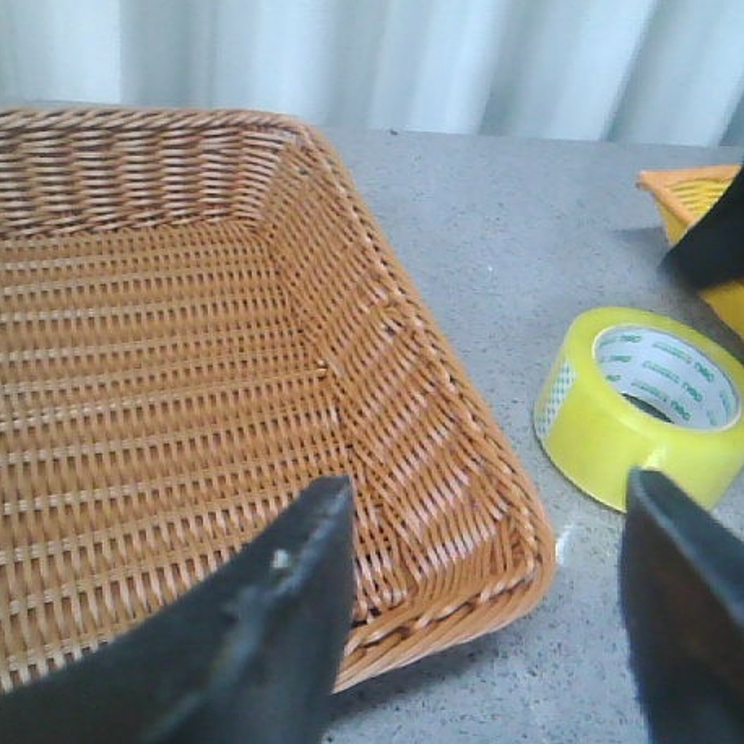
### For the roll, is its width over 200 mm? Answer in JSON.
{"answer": false}

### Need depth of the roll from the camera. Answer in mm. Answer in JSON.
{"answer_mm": 460}

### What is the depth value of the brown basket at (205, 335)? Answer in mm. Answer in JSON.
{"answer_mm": 389}

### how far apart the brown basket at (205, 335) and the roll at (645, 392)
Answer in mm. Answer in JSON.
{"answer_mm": 240}

